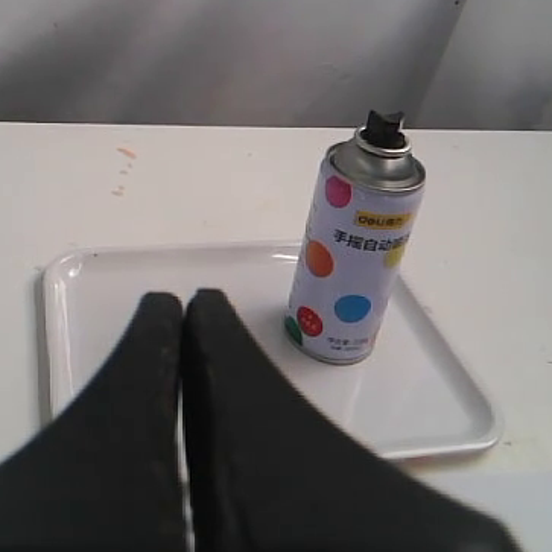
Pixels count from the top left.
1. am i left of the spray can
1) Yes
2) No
1
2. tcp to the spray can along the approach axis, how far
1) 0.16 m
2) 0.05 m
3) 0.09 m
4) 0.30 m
4
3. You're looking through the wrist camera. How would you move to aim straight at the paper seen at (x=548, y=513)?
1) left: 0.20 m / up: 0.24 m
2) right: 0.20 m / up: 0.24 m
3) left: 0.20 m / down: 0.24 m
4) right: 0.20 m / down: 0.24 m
4
